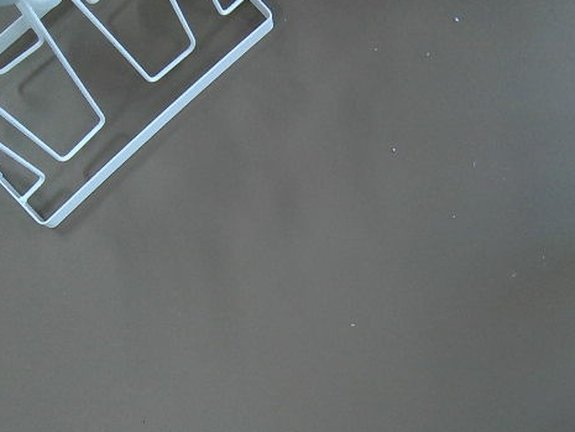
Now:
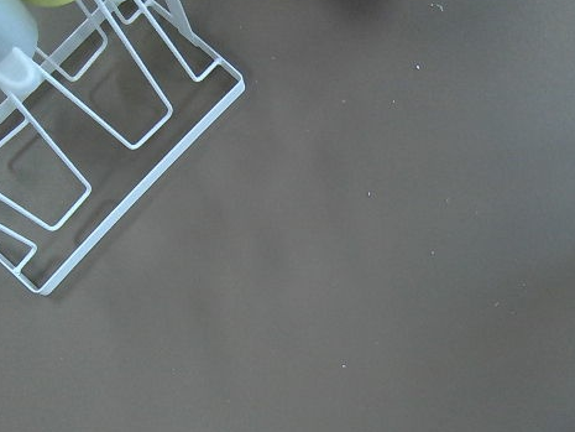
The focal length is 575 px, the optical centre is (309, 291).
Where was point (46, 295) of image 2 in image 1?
[52, 227]
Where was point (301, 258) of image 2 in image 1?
[317, 211]
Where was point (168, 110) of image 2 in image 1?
[191, 43]
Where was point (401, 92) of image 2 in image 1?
[436, 44]
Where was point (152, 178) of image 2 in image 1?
[169, 115]
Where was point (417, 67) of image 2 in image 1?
[456, 19]
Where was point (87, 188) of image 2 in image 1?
[100, 119]
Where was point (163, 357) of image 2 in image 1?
[170, 301]
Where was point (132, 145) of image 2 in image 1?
[151, 77]
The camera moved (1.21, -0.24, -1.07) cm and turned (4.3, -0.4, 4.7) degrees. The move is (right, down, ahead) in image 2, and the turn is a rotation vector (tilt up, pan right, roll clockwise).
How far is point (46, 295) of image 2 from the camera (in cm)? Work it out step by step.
In image 1: (52, 227)
Lens distortion: small
Corrected for the turn = (52, 227) rotated by (-4.3, 0.4, -4.7) degrees = (55, 291)
Disparity in x = 55 − 46 = 9 px, too small to triangulate
Depth ≈ 43.8 cm
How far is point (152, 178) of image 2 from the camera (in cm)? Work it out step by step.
In image 1: (169, 115)
Lens distortion: small
Corrected for the turn = (169, 115) rotated by (-4.3, 0.4, -4.7) degrees = (164, 173)
Disparity in x = 164 − 152 = 12 px
Pixels from centre = 164 − 309 = -145 px
Depth = (focal length × move right − pixels from centre × move ahead) / disparity = (575 × 1.21 − (-145) × (-1.07)) / 12 = (695.75 − 155.15) / 12 = 540.6 / 12 = 45.1 cm
